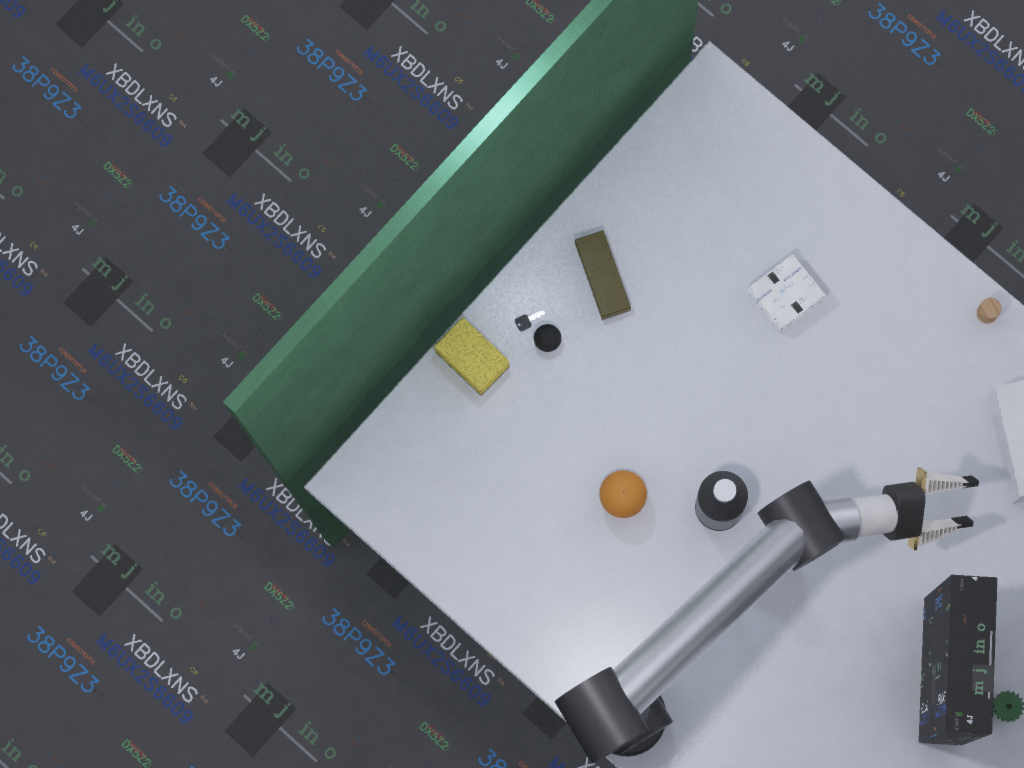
From the lens, the gear seen at x=1011, y=702 is about 3.9 meters away.
From where the picture was taken, the box seen at x=786, y=293 is about 4.0 meters away.
Comparing the spot at pixel x=736, y=574 with the spot at pixel x=389, y=746, the object at greater depth is the spot at pixel x=389, y=746.
